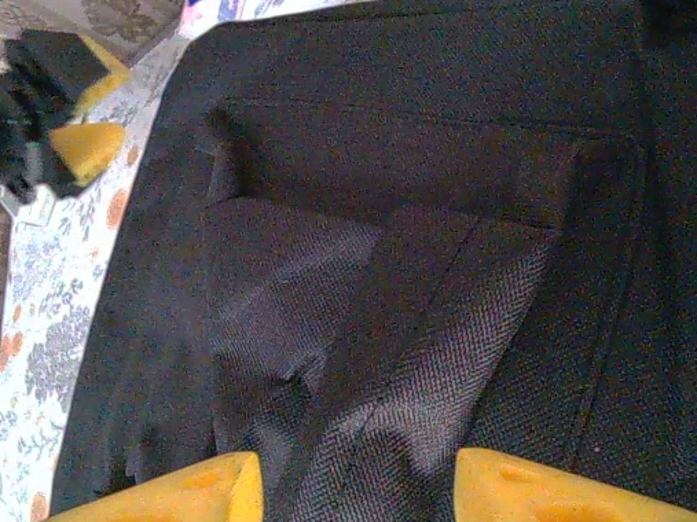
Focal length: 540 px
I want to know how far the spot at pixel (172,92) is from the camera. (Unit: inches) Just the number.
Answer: 10.4
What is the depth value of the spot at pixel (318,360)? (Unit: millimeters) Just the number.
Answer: 153
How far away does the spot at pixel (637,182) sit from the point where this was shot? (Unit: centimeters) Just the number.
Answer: 13.7
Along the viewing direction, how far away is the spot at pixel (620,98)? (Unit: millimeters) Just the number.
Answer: 146
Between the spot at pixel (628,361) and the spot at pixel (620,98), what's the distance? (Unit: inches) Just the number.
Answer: 2.8
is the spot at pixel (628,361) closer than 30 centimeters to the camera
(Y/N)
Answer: Y
